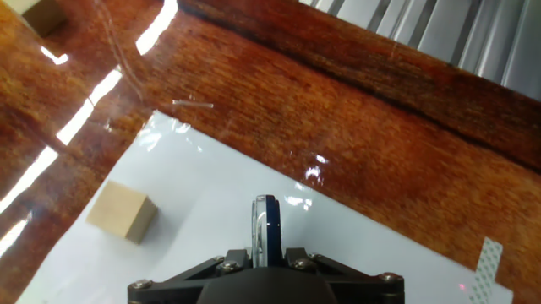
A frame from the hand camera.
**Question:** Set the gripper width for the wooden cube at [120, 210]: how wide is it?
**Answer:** 3.8cm.

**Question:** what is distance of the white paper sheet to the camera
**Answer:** 29.1cm.

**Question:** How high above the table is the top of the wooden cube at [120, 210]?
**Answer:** 3.0cm.

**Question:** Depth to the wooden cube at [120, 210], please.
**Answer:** 25.3cm.

